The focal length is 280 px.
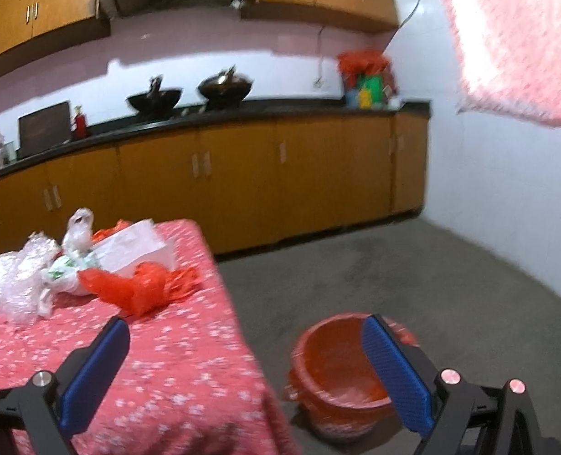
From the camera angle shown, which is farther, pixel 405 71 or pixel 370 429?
pixel 405 71

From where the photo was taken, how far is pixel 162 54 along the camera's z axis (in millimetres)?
1425

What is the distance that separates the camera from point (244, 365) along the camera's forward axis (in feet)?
0.909

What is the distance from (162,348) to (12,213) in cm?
135.9

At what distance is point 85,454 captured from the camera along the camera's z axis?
0.161 m

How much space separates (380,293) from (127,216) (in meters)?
1.214

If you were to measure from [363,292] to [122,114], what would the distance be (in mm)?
1707

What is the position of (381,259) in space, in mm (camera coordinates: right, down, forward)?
(545, 166, 1432)

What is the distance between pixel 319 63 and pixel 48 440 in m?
2.234

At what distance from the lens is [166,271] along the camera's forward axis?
0.378 m

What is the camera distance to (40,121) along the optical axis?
120.3 centimetres

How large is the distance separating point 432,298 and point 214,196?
1123 mm

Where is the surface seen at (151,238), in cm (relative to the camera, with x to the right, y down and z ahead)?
(-21.3, 1.6, 43.0)

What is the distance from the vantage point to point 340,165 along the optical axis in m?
1.522

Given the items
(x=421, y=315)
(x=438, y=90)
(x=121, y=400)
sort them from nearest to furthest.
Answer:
(x=121, y=400) → (x=421, y=315) → (x=438, y=90)

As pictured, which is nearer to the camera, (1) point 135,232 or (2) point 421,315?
(1) point 135,232

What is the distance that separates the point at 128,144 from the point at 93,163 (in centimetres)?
18.9

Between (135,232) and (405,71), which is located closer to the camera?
(135,232)

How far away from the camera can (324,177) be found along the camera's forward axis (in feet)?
4.956

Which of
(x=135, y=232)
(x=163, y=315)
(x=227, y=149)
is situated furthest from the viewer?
(x=227, y=149)

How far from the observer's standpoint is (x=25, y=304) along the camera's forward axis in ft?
0.941

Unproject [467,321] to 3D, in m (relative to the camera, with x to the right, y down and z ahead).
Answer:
(0.786, 0.366, 0.916)

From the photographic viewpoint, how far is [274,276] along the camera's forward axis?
133.4 centimetres
